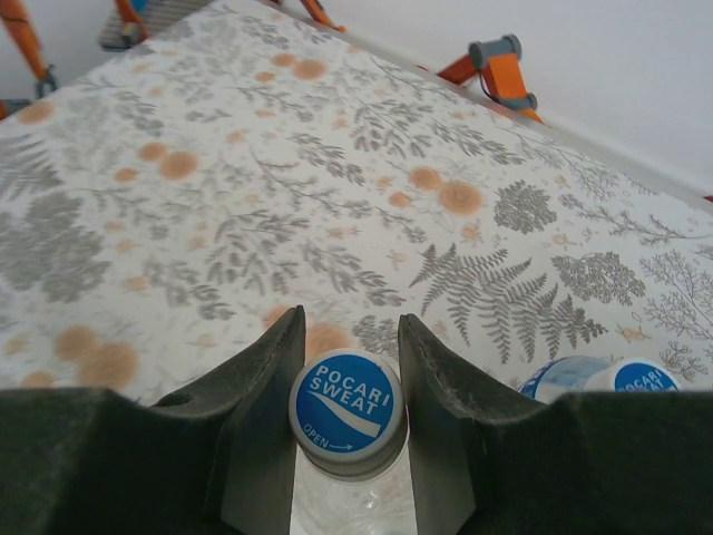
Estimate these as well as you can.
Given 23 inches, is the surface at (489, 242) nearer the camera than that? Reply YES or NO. YES
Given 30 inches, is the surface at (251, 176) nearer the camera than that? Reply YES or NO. YES
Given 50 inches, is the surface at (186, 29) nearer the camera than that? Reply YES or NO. YES
